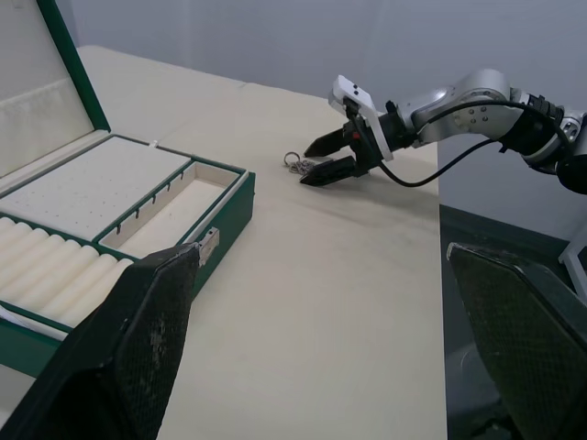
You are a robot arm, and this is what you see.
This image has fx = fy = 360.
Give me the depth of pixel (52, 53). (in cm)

Close to 36.9 centimetres.

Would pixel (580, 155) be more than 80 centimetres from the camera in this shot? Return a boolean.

False

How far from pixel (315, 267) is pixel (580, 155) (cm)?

Around 27.7 centimetres.

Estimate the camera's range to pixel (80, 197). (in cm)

It's 31.5 centimetres away.

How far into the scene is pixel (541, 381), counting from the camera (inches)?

It's about 2.6 inches away.

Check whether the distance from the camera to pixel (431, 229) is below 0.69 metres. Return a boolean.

True

